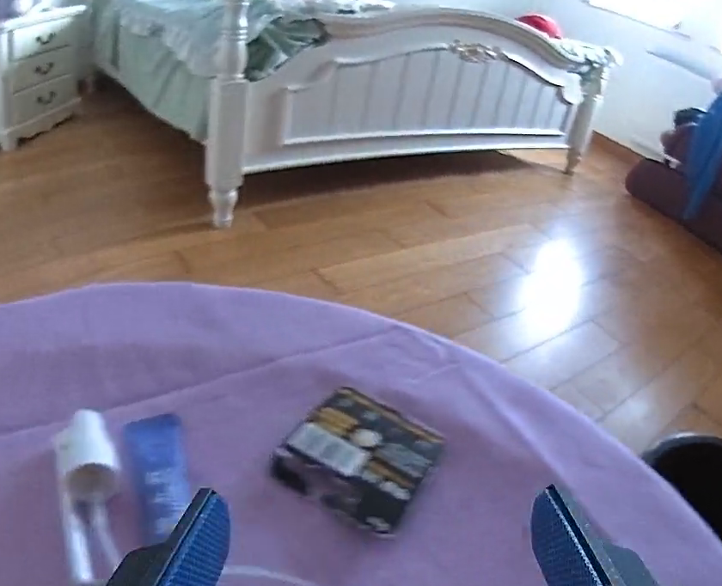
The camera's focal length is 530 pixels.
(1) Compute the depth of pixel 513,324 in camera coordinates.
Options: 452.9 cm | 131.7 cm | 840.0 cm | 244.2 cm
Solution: 131.7 cm
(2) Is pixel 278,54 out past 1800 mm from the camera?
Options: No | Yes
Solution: No
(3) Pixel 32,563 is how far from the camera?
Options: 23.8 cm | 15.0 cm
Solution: 15.0 cm
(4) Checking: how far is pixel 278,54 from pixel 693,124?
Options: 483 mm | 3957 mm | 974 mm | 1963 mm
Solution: 1963 mm
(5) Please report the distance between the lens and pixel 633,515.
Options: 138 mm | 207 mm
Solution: 207 mm
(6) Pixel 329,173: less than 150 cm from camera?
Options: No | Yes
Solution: No
